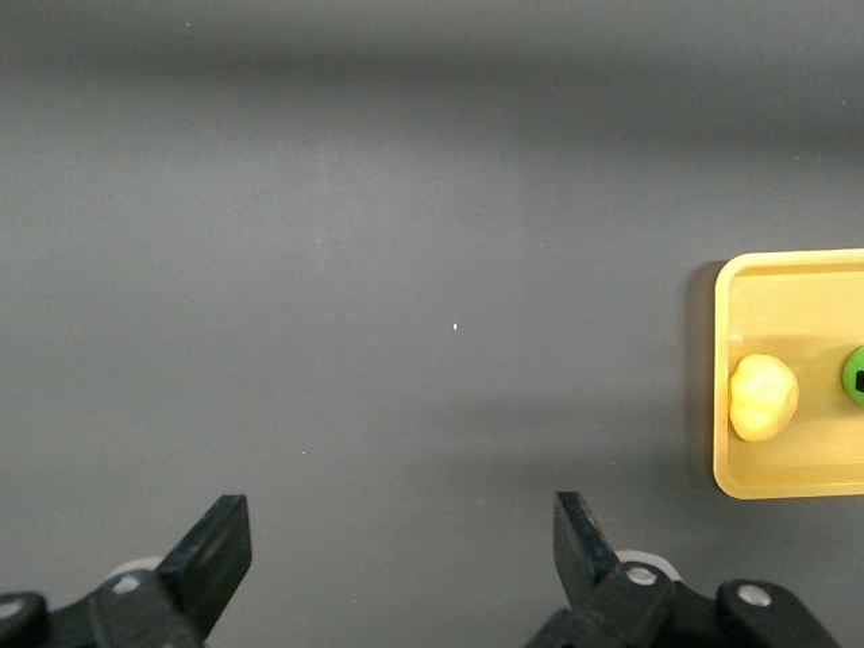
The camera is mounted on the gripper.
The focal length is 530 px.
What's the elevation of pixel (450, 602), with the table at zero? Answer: It's 0.0 in up.
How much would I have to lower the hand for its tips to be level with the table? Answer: The tips are 16.1 in up.
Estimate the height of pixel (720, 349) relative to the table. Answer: It's 1.2 in up.
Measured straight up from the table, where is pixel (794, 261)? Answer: It's 1.0 in up.
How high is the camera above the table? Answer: It's 22.4 in up.
